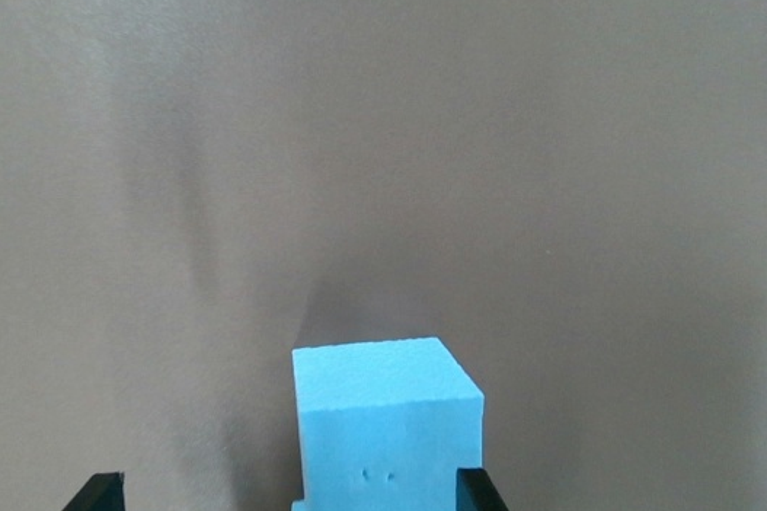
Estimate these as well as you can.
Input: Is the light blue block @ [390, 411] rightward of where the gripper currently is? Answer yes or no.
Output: yes
